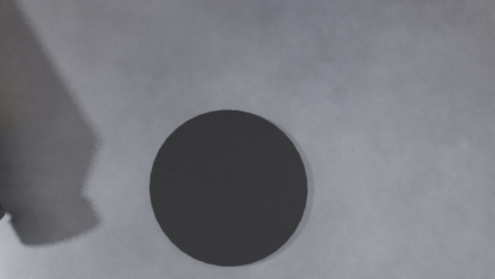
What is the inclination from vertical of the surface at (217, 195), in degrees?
90°
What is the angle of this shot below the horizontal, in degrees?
72°
